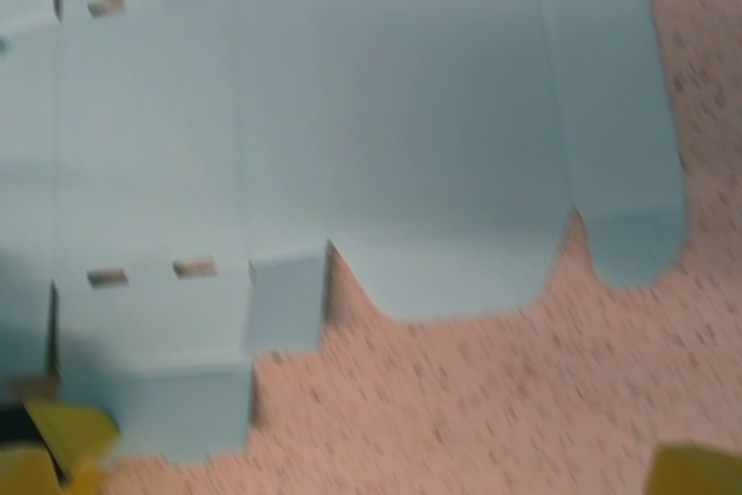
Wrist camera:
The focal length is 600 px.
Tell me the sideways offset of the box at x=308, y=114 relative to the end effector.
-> 1.7 cm to the left
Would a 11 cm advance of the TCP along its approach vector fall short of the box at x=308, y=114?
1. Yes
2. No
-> 1. Yes
